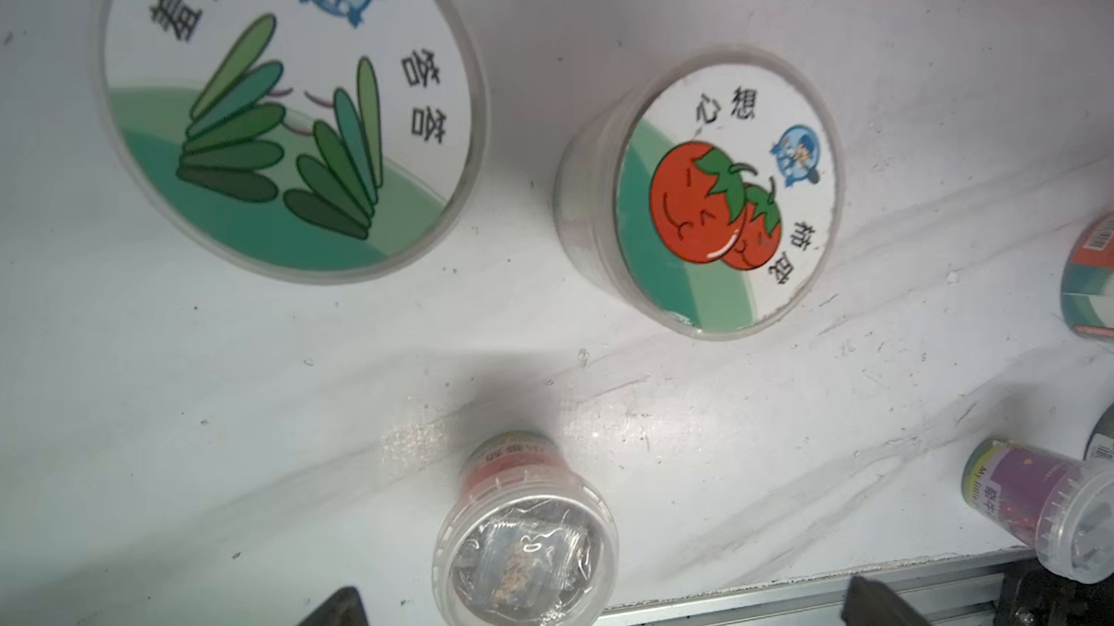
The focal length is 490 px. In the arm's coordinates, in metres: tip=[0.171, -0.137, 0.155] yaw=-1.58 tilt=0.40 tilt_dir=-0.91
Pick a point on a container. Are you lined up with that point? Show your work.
Container: at (701, 175)
Going straight down, the gripper lands at: (499, 374)
Offset right in the image ~ 0.051 m
Offset up in the image ~ 0.079 m
Image right, in the arm's axes = (cos(yaw), sin(yaw)) = (cos(-1.58), sin(-1.58)) = (-0.009, -1.000)
Image up, in the arm's axes = (-sin(yaw), cos(yaw)) = (1.000, -0.009)
Move = offset right * image right + offset up * image up = 0.051 * (-0.009, -1.000) + 0.079 * (1.000, -0.009) = (0.079, -0.052) m
Target = tip + move = (0.171, -0.137) + (0.079, -0.052) = (0.250, -0.189) m
Distance to move = sqrt(0.079**2 + (-0.052)**2) = 0.095 m
Lined up (within 0.02 m)? 0.095 >= 0.02, so no
